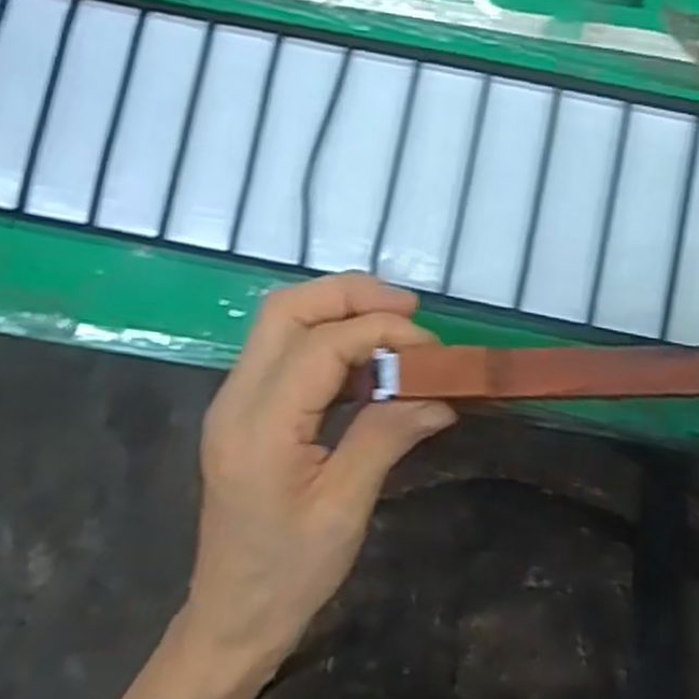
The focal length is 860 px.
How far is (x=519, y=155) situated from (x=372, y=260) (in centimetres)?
7.1

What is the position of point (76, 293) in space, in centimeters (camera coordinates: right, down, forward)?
(-10.5, -2.5, 35.1)

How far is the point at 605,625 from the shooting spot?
395mm

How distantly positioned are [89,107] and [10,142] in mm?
34

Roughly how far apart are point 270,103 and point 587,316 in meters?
0.150

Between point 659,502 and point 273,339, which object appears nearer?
point 273,339

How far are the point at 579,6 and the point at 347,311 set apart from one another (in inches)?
6.29

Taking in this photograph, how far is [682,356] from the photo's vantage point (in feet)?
0.870

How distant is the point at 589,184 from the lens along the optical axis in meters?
0.322

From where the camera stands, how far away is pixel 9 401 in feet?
3.480

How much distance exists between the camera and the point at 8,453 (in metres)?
1.065

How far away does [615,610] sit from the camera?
0.395 metres

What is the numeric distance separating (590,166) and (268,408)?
158 millimetres

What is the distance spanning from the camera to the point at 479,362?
0.258m

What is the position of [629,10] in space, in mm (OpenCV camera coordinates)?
(113, -136, 318)

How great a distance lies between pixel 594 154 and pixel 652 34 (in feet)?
0.177

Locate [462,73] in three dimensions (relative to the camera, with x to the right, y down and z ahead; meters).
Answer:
(0.046, -0.110, 0.326)

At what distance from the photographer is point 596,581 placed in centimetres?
40.3

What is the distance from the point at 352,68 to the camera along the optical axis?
13.05 inches
